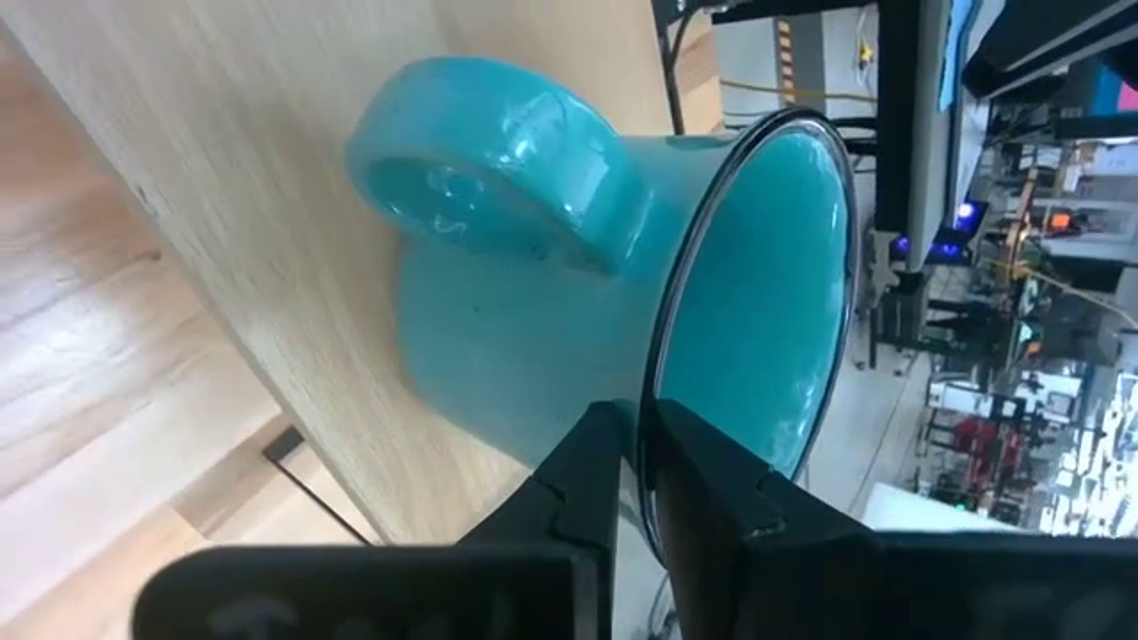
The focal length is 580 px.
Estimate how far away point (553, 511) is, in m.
0.06
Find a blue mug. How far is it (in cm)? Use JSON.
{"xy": [626, 265], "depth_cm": 11.0}
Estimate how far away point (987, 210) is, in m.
4.04
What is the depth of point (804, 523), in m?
0.06
